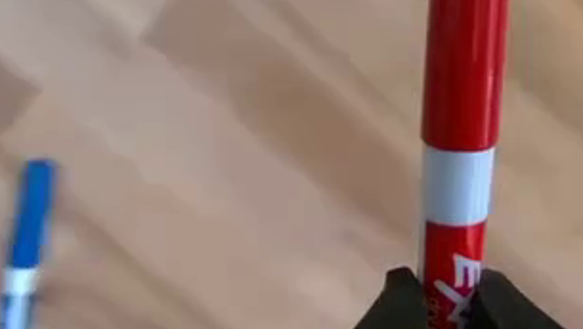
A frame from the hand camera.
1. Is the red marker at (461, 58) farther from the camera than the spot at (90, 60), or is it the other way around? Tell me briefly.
Probably the spot at (90, 60).
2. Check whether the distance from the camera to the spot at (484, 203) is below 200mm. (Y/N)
Y.
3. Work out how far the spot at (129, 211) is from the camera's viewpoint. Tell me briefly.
It's 293mm away.
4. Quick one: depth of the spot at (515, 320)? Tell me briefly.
It's about 79mm away.
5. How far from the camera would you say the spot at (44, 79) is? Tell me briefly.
Its depth is about 286mm.
